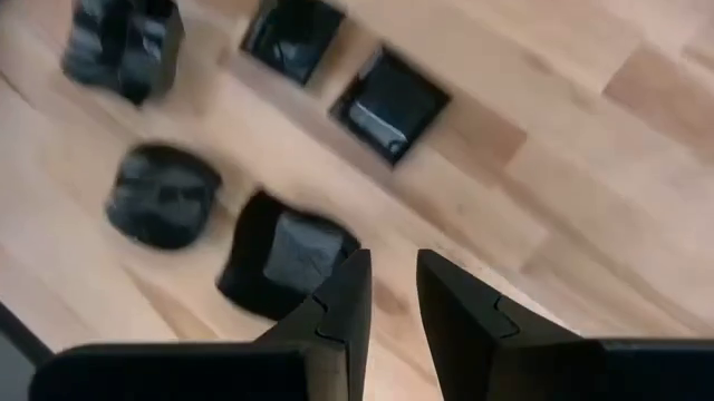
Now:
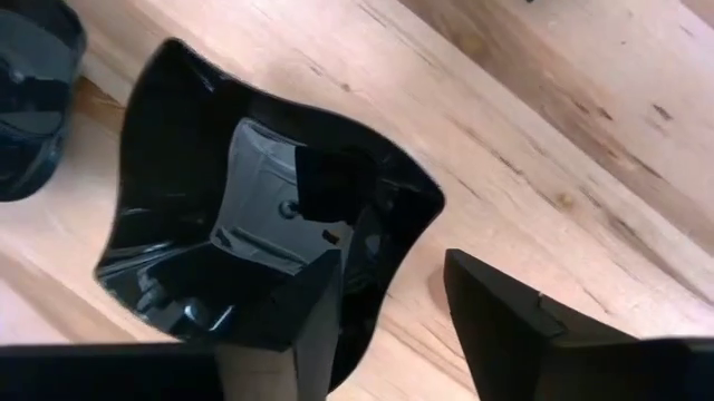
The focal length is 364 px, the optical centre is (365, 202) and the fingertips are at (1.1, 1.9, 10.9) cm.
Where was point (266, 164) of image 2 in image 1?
[290, 243]
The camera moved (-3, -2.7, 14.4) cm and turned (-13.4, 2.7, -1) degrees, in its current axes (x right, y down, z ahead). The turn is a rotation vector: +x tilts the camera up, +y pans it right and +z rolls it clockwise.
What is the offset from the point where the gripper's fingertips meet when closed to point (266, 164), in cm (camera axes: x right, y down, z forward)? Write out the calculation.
In image 1: (290, 243)
Lens distortion: small, but the parallax is too slight for a reliable depth
Estimated depth: about 12.3 cm
Right of the camera = (x - centre x) * depth / focal length = (266 - 365) * 12.3 / 364 = -3.3 cm
Down from the camera = (y - centre y) * depth / focal length = (164 - 202) * 12.3 / 364 = -1.3 cm
From the fingertips = (right, down, depth) - fingertips = (-3.3, -1.3, 12.3) - (1.1, 1.9, 10.9) = (-4.4, -3.2, 1.4) cm
Between the fingers? no
